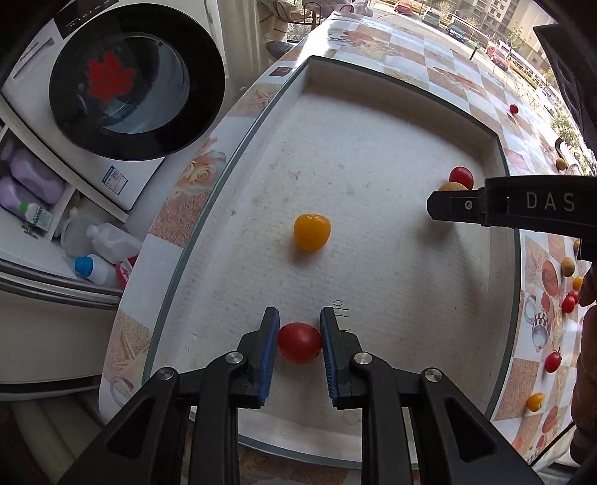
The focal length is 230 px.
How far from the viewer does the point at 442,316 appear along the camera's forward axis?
0.429 ft

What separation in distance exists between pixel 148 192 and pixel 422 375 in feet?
3.256

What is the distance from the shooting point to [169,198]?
15.6cm

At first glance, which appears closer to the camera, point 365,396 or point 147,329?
point 365,396

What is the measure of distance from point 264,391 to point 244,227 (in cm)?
10.3

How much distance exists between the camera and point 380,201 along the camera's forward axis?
15.1 centimetres

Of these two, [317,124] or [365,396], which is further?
[317,124]

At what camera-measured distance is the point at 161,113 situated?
1.481 ft

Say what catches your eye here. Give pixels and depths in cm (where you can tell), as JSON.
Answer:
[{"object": "tan round fruit", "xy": [452, 186]}, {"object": "washing machine", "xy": [123, 86]}, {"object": "yellow tomato", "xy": [311, 231], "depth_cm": 12.7}, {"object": "red cherry tomato", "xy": [299, 343], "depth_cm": 10.9}, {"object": "shallow white box", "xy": [373, 93], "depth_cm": 17.8}]

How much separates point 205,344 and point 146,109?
720mm

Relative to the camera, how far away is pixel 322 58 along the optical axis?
157 mm

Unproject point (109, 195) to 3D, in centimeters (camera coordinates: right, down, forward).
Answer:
(-67.9, -21.2, 58.7)

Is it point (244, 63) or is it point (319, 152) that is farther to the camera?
point (244, 63)

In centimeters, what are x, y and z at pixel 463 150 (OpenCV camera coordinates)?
(16.8, -10.8, 17.5)

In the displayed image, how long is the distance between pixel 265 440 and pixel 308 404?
3.6 cm

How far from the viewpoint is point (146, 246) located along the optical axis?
14.5 centimetres

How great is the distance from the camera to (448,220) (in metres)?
0.121

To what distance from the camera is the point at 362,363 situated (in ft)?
0.244
